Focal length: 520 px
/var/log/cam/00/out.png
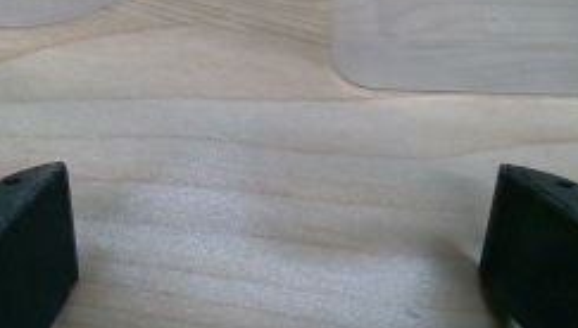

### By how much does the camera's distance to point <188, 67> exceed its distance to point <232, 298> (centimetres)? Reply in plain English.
It's 2.5 cm deeper.

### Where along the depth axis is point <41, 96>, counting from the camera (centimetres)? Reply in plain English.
Point <41, 96> sits about 11.6 cm away.

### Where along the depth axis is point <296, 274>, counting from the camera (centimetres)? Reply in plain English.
It's about 10.3 cm away.

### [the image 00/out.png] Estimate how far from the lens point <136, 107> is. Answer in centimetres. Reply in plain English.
Around 11.7 cm.

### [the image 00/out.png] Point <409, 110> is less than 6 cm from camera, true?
No.

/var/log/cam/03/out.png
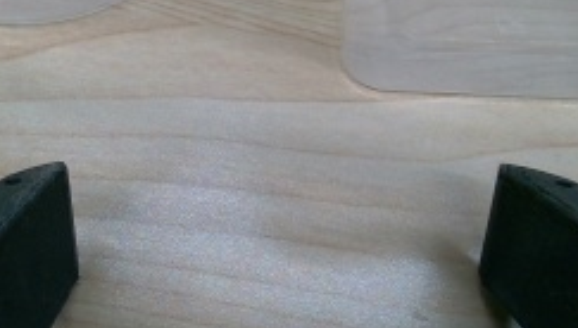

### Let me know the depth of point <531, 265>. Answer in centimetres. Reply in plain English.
Its depth is about 8.3 cm.

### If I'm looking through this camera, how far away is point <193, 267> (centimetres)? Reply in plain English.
Approximately 10.1 cm.

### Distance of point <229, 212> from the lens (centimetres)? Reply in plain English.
The depth is 10.7 cm.

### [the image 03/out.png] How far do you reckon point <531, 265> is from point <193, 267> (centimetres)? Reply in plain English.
Roughly 5.9 cm.

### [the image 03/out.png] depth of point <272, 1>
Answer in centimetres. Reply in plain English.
Somewhere near 13.6 cm.

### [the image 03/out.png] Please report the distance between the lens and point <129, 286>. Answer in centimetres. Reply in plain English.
Somewhere near 9.8 cm.

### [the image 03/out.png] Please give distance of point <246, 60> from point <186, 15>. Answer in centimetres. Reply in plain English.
About 2.1 cm.

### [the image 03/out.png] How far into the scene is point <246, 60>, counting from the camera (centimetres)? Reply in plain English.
The camera is 12.6 cm from point <246, 60>.

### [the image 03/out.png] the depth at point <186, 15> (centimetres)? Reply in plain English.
Roughly 13.1 cm.

